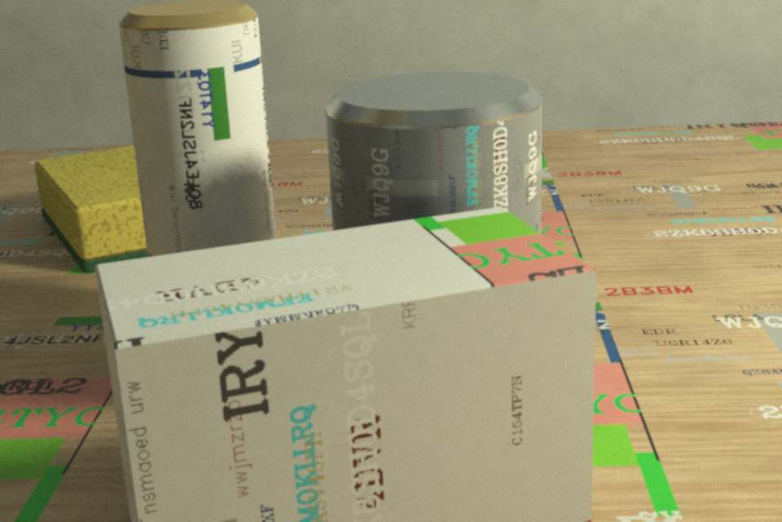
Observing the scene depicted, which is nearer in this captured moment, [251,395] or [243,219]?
[251,395]

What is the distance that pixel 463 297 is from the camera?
0.29 metres

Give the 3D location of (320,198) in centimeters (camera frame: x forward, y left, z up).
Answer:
(65.4, 4.1, 3.6)

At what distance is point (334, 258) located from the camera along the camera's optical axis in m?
0.32

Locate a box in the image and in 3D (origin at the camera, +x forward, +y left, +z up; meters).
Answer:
[357, 376], at (0.286, 0.009, -0.029)

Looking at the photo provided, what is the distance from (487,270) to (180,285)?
8.2 centimetres

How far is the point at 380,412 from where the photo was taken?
291 millimetres

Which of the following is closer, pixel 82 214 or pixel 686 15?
pixel 82 214

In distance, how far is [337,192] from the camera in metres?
0.38

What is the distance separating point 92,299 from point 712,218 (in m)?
0.32

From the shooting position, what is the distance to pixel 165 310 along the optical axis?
283 millimetres

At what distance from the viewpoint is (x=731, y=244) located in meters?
0.55

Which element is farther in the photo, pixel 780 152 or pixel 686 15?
pixel 686 15

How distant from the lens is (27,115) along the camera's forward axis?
100.4 cm

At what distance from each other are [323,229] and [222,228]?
0.537ft

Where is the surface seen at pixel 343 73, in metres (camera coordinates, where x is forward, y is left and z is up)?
(0.983, 0.042, 0.164)

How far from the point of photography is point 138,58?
42.0cm

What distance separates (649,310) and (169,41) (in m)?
0.23
